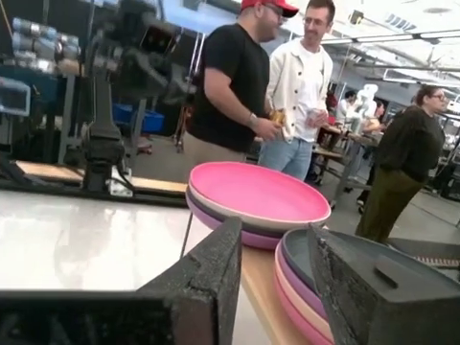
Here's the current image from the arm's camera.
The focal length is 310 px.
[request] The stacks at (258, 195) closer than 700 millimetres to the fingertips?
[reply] yes
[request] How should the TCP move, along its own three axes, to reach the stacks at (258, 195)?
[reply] 16 millimetres to the right / 138 millimetres down / 323 millimetres forward
